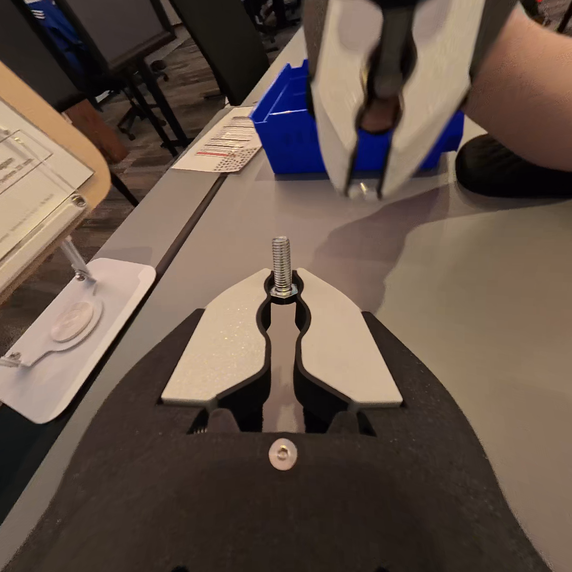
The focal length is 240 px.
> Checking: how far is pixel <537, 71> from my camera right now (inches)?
7.7 inches
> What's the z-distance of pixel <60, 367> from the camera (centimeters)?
30.8 centimeters
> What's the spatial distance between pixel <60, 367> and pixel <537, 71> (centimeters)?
58.0 centimeters
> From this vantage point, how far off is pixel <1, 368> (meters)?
0.331 meters
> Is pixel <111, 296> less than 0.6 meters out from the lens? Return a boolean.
true
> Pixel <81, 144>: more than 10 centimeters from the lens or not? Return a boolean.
true
